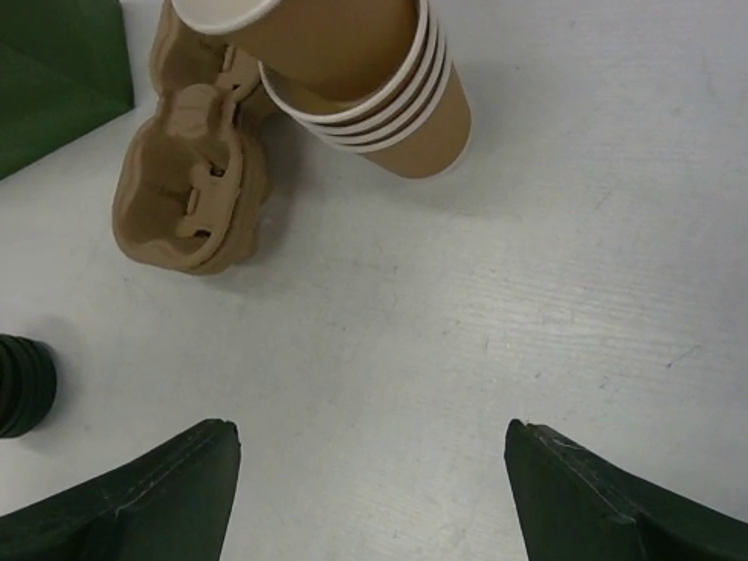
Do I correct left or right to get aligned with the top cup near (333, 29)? left
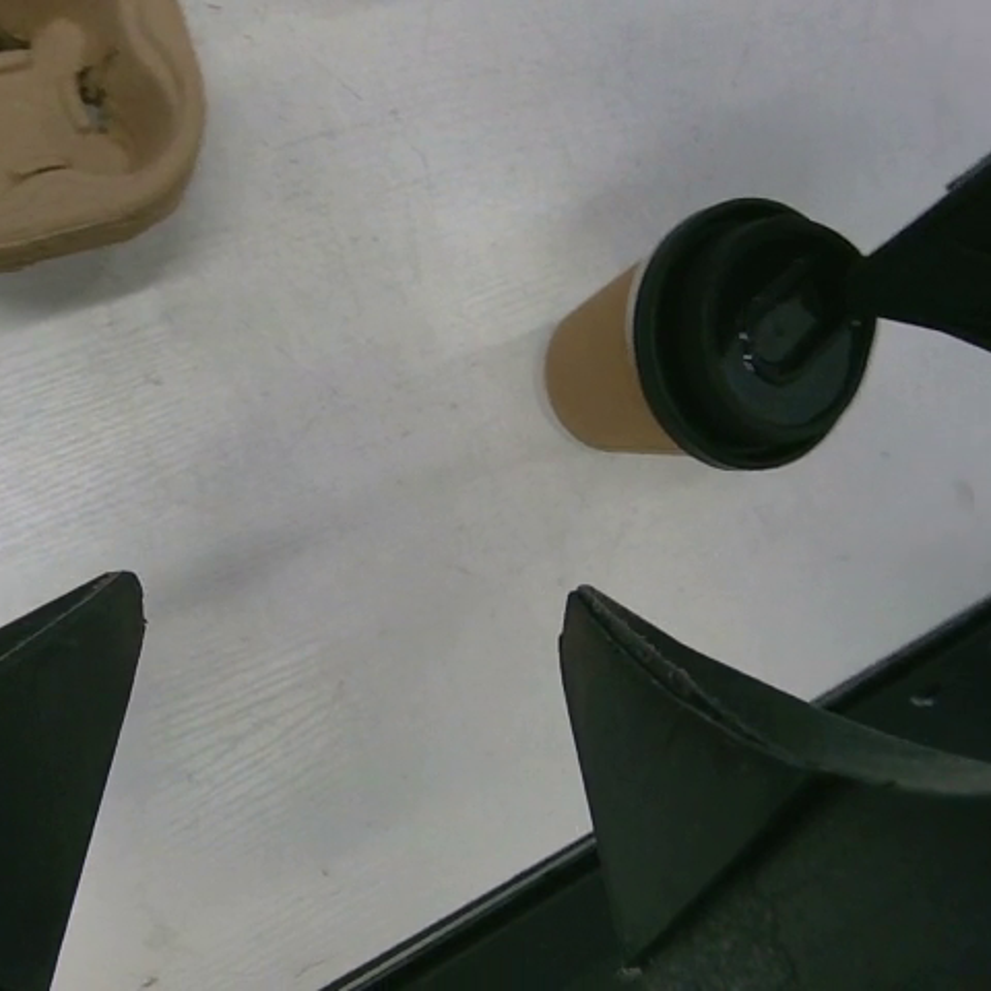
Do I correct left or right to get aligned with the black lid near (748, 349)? right
